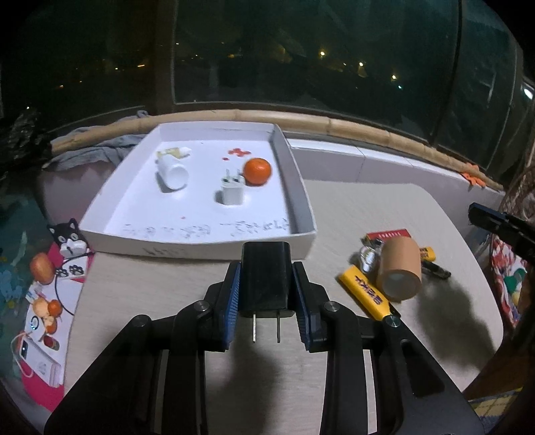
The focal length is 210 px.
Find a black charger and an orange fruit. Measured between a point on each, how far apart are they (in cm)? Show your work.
Black charger: at (266, 275), depth: about 10.6 cm
Orange fruit: at (257, 169), depth: about 27.7 cm
Difference across the image: about 9.9 cm
Depth difference = 27.7 - 10.6 = 17.1 cm
Distance = sqrt(difference across the image^2 + depth difference^2) = sqrt(9.9^2 + 17.1^2) = 19.8 cm
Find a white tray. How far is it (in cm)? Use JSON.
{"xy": [134, 216], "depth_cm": 22.6}
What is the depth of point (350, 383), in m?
0.042
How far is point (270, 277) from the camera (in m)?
0.105
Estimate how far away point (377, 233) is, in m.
0.234
